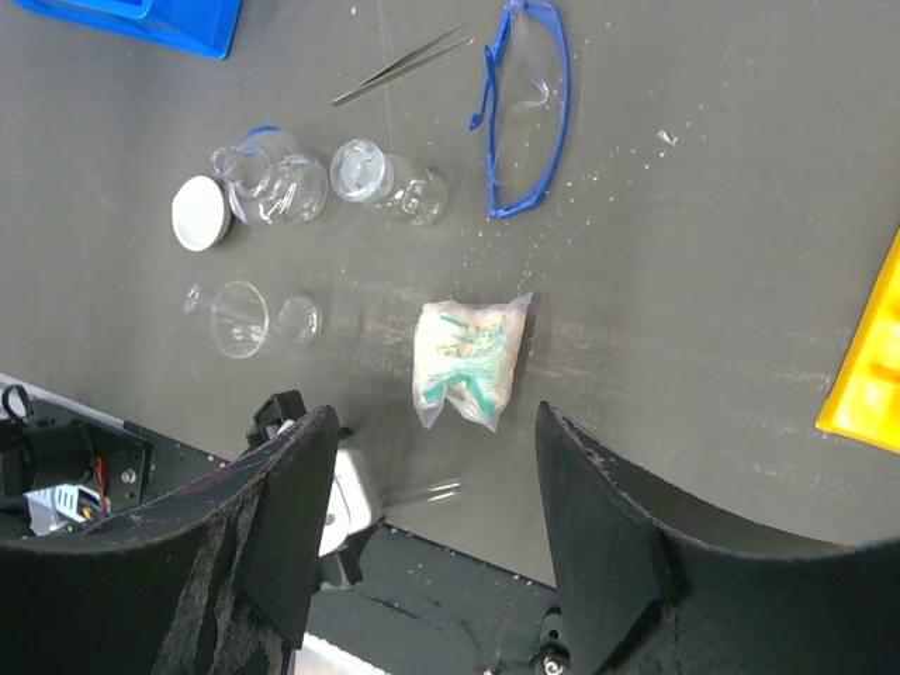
Which direction, as seen by the camera, would carry the teal-and-white packet at pixel column 471, row 359 toward the white dome at pixel column 200, row 211 rather than away from it: left or right?
Left.
Does nudging the teal-and-white packet at pixel column 471, row 359 on its right side, as the camera sees it, move it closer or farther, relative to the white dome at pixel column 200, row 211?
Closer.
